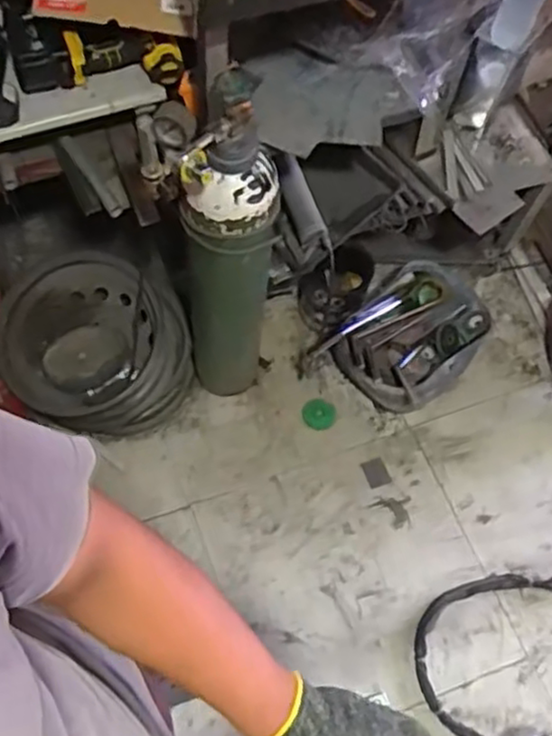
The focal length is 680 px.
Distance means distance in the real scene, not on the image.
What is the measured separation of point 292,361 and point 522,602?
2.729 ft

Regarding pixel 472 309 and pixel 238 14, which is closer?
pixel 238 14

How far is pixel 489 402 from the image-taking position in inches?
72.69

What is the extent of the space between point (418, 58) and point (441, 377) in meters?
0.708

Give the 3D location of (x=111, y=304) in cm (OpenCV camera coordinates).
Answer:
(-39.8, -15.2, 164.9)

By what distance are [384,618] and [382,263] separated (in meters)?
0.966

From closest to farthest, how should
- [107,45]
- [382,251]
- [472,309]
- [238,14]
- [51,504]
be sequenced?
[51,504]
[238,14]
[107,45]
[472,309]
[382,251]

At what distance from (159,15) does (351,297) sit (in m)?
0.894

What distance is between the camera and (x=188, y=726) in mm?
1374

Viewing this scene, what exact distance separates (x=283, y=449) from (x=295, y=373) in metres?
0.241

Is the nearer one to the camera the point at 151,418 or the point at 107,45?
the point at 107,45

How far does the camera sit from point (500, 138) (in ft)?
5.870

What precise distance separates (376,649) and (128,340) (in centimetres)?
90.7

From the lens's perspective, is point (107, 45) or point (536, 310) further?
point (536, 310)

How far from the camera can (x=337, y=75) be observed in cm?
136.2

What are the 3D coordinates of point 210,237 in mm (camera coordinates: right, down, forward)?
(-113, -222, 1191)

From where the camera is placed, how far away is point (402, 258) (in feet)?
6.476

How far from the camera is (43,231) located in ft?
6.517

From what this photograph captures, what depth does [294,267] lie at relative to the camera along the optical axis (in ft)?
4.859

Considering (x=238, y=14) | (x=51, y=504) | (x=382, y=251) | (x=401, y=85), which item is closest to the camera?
(x=51, y=504)

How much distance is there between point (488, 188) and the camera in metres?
1.658

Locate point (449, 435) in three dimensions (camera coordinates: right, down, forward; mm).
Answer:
(447, 177, 1797)

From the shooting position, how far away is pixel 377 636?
5.067 feet
